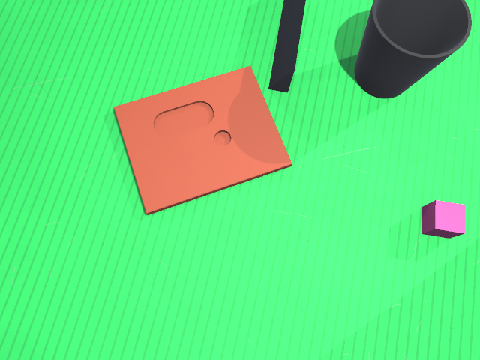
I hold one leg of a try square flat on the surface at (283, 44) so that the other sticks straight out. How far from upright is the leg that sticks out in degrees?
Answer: 66 deg
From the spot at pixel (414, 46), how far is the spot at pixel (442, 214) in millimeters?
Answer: 177mm
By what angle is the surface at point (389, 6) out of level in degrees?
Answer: 82 deg
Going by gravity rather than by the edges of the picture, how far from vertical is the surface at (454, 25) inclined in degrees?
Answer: 8 deg
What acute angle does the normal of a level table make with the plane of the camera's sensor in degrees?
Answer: 73 deg
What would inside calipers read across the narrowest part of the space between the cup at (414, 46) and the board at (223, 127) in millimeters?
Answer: 101mm
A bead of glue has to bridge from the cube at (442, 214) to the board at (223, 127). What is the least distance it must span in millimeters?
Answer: 133mm
